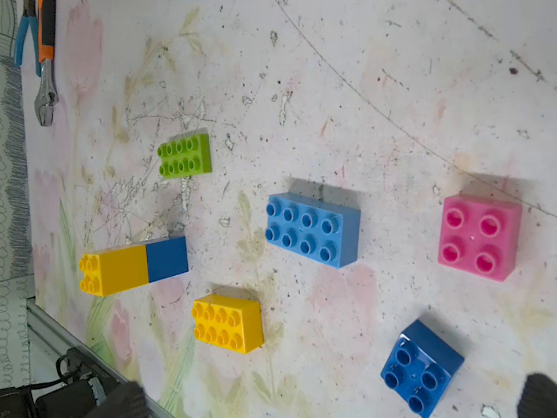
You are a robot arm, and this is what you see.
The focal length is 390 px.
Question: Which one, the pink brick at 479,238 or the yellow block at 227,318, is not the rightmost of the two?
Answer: the yellow block

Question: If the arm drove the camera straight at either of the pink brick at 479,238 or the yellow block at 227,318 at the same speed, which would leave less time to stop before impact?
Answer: the pink brick

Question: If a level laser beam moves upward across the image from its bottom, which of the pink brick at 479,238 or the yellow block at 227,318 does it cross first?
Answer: the yellow block

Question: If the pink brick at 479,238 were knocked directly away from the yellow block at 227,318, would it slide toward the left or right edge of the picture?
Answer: right

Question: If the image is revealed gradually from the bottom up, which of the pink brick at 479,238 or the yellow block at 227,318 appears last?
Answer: the pink brick

